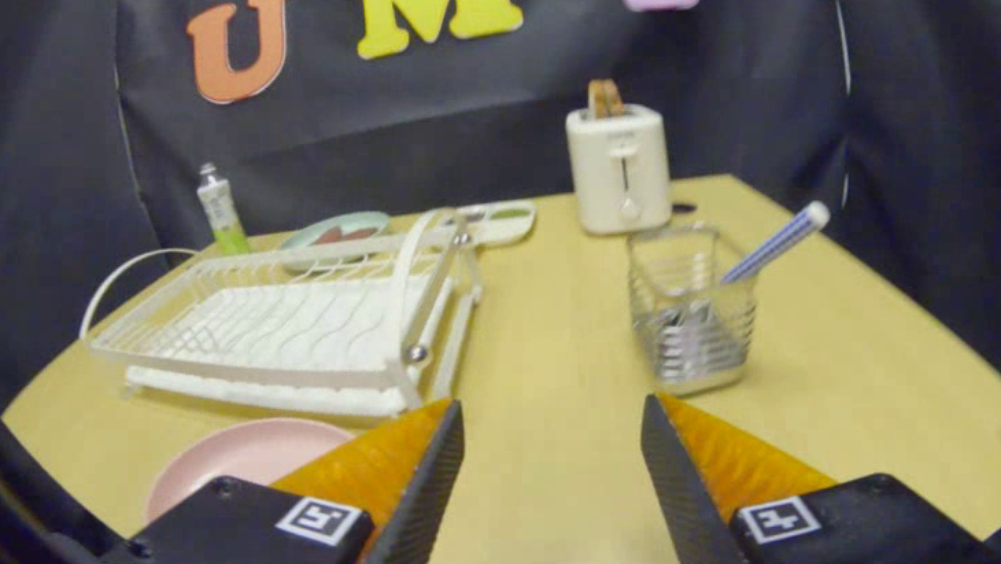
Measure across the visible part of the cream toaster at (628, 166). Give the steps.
Actual size ≈ 12.1 cm
Endpoints: (573, 174), (667, 162)
Size in pixels = √((667 − 573)² + (174 − 162)²) = 95 px
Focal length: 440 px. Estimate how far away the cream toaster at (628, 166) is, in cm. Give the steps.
Depth = focal length × actual size / size in pixels = 440 × 12.1 / 95 = 56.0 cm
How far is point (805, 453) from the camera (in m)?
0.19
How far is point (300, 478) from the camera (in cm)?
7.9
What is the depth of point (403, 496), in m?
0.08
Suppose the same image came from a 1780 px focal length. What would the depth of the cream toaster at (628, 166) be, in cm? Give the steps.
Depth = focal length × actual size / size in pixels = 1780 × 12.1 / 95 = 226.7 cm
